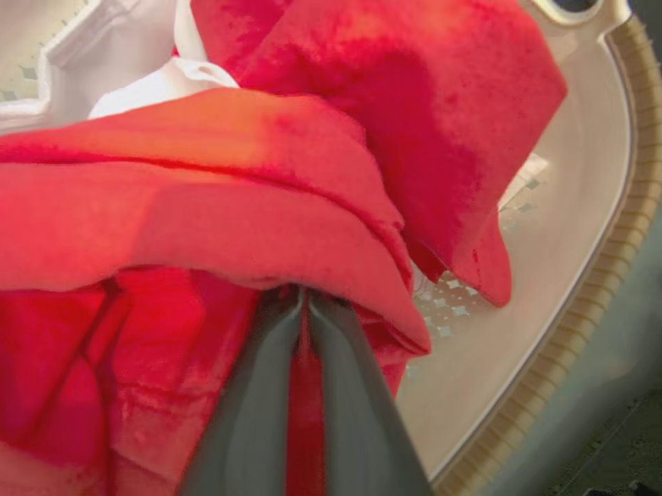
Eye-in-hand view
Less than 10 inches between the lens and point 110,67?
Options: Yes | No
-> Yes
I wonder if point 3,67 is further away from the camera than point 129,70.
Options: No | Yes
-> No
Need depth of point 585,479 from the camera.
Options: 2.2 inches | 10.1 inches | 3.6 inches | 6.1 inches
-> 10.1 inches
please estimate depth for point 643,118
Options: 7.8 inches | 5.3 inches
-> 5.3 inches
Tell me the distance from the viewpoint to point 121,22.
Options: 6.2 inches | 3.8 inches | 2.3 inches
-> 6.2 inches
How far is point 590,110 from me, looking through this camera?
Options: 3.1 inches | 6.0 inches
-> 6.0 inches
